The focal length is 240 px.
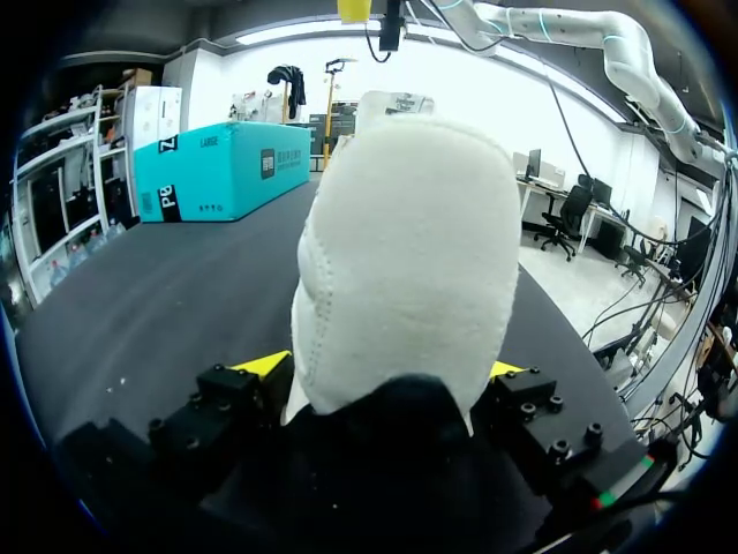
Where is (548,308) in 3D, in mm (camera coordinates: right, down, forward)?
(169, 39, 195)

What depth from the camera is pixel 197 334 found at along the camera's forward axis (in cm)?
13.0

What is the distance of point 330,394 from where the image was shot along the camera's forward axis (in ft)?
0.215

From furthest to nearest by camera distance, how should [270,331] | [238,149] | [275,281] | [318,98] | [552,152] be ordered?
[552,152] → [318,98] → [238,149] → [275,281] → [270,331]

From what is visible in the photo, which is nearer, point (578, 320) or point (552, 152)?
point (578, 320)

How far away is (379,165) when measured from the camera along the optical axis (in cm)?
5.5

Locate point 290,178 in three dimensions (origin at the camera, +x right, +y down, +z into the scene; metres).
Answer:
(-0.206, -0.213, 0.518)

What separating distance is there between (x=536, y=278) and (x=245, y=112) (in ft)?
13.476

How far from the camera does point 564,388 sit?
0.112m

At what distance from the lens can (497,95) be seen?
232.9 centimetres

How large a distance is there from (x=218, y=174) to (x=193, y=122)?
134.25 inches

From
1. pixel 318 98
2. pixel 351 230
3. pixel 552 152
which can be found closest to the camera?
pixel 351 230

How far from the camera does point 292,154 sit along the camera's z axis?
0.504 m

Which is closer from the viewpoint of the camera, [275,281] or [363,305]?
[363,305]

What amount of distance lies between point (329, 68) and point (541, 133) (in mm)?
2946

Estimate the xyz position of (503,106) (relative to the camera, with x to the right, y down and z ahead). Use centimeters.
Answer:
(169.1, -218.1, 240.3)

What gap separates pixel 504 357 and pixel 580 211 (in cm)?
316.9

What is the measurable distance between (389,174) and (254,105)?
373.6cm

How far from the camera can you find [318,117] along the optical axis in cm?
235.9

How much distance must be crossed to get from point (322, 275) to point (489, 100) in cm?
354.3

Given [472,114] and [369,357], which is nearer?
[369,357]

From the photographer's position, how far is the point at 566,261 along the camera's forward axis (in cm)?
235.7

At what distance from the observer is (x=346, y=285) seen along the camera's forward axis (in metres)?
0.061
